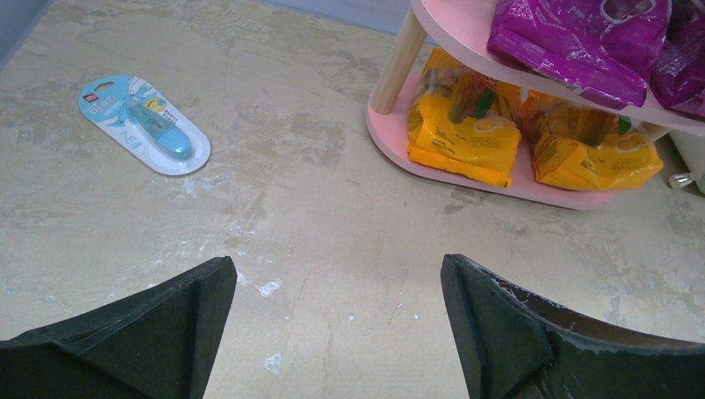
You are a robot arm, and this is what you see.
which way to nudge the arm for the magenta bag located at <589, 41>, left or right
Should be right.
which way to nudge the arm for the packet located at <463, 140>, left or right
Should be right.
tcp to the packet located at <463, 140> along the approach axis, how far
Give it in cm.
Approximately 26.0 centimeters.
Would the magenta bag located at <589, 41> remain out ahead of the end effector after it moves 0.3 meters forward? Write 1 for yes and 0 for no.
0
